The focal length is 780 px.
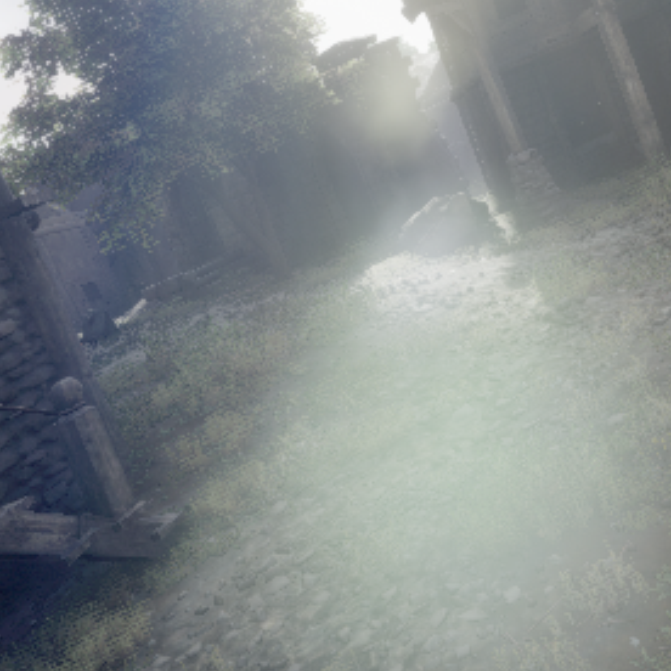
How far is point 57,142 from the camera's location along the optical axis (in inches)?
782

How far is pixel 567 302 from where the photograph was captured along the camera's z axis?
9.85m

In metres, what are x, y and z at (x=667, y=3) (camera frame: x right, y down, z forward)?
(7.73, -7.65, 16.29)

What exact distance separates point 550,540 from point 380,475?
99.4 inches

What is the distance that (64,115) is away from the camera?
22.1m

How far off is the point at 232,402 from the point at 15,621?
11.7ft

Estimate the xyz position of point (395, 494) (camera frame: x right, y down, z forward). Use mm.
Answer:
(545, 1274, 7019)

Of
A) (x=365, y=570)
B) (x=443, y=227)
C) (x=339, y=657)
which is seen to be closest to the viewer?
(x=339, y=657)

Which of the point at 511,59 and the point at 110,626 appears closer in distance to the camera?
the point at 110,626

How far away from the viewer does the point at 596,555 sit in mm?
4893

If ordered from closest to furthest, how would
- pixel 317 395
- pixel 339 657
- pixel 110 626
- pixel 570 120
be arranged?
pixel 339 657 < pixel 110 626 < pixel 317 395 < pixel 570 120

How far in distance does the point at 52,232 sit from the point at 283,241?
17.0m

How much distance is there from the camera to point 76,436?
762 cm

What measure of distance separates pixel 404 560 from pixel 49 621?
10.6 feet

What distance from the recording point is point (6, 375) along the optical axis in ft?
31.5

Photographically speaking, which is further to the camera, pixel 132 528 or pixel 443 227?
pixel 443 227

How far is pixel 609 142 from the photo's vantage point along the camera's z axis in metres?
19.7

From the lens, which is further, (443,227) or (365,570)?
(443,227)

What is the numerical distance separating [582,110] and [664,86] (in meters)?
3.37

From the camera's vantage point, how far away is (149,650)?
646 centimetres

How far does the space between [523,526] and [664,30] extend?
15.9 m

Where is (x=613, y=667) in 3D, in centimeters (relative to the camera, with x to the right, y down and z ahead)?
(136, 154, 403)

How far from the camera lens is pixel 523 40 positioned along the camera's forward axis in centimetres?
1727
